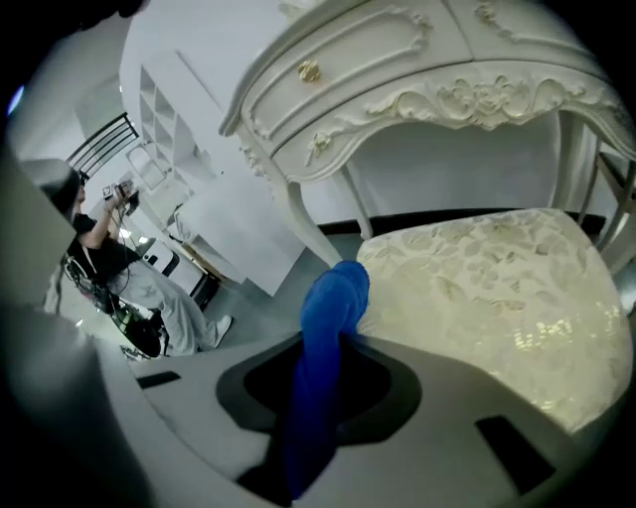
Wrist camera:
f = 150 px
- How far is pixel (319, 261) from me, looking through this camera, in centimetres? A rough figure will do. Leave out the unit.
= 98
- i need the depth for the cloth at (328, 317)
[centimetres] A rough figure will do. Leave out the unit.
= 9
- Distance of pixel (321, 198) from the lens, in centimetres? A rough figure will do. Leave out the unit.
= 89
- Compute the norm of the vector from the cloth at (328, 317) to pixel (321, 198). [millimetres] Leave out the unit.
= 897
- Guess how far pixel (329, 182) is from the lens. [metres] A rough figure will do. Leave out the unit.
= 0.76
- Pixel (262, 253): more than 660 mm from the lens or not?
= Yes
